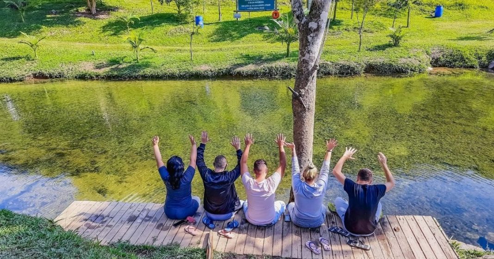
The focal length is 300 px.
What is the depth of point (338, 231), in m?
4.289
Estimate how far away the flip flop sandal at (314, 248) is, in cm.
399.6
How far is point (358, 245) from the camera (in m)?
4.043
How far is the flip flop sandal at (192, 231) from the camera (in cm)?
434.0
